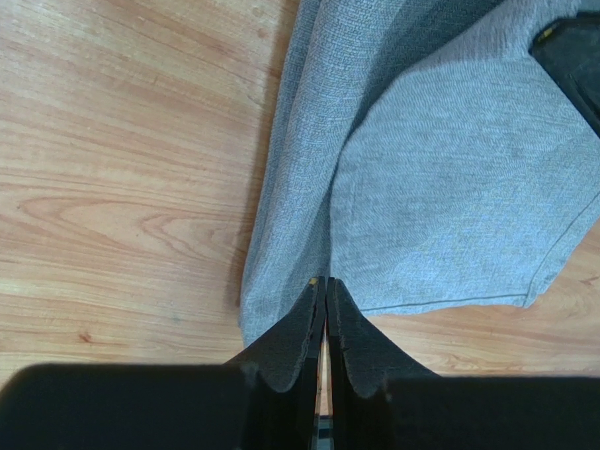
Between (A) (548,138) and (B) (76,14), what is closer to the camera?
(B) (76,14)

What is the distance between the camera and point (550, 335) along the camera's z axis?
418 mm

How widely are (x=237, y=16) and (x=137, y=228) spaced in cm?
9.8

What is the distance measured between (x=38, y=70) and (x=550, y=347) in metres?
0.495

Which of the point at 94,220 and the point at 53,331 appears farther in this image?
the point at 53,331

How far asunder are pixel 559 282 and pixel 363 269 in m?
0.204

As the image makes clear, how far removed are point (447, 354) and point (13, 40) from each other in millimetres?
364

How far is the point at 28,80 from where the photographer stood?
0.144 meters

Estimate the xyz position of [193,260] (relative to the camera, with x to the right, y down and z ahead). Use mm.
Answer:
(-52, 17, 214)

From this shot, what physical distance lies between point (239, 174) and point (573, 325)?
1.321 ft

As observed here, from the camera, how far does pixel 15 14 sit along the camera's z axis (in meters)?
0.132

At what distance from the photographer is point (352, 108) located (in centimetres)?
17.4

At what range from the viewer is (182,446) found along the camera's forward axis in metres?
0.030

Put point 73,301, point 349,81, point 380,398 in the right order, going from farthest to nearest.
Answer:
point 73,301 → point 349,81 → point 380,398

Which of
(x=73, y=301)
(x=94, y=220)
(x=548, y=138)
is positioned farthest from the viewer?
(x=548, y=138)

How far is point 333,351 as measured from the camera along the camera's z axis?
0.283ft

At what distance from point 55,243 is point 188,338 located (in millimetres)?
95

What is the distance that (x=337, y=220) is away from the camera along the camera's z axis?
232mm

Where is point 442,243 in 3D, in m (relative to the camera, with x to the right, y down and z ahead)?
(0.091, 0.012, 0.267)

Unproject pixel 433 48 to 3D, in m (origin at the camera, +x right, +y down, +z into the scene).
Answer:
(0.057, -0.075, 0.179)

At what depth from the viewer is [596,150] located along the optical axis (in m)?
0.247

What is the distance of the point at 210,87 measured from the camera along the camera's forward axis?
0.532 ft

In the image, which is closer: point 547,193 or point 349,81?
point 349,81
